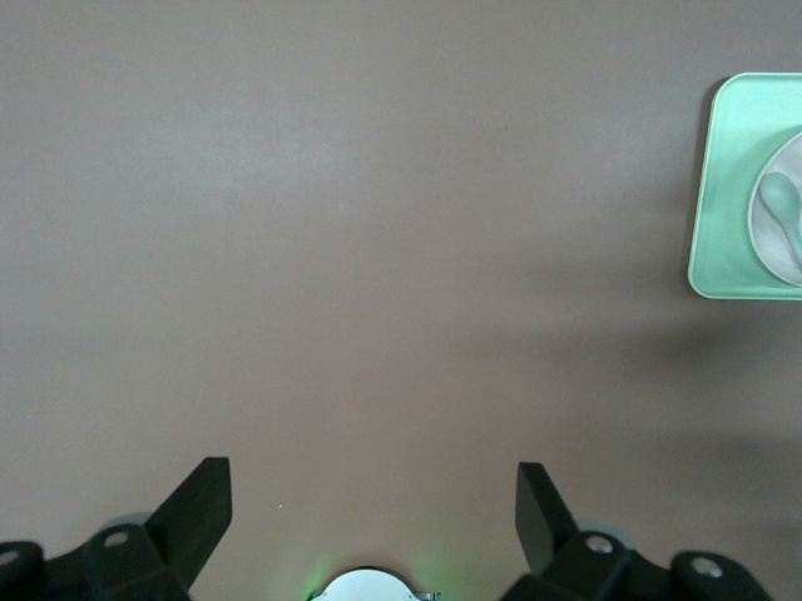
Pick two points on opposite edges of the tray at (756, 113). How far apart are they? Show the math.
True size ~ 27.0 cm
Opposite edges: (744, 73), (744, 298)
Size in the image = 298 - 73 = 225 px
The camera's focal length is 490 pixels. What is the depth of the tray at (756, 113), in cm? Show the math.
Distance from the camera = focal length * true size / size in the image = 490 * 27.0 / 225 = 58.8 cm
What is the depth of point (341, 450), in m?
0.679
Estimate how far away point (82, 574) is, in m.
0.099
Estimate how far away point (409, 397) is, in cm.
65.9
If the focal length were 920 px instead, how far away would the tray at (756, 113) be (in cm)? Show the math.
Distance from the camera = focal length * true size / size in the image = 920 * 27.0 / 225 = 110.4 cm
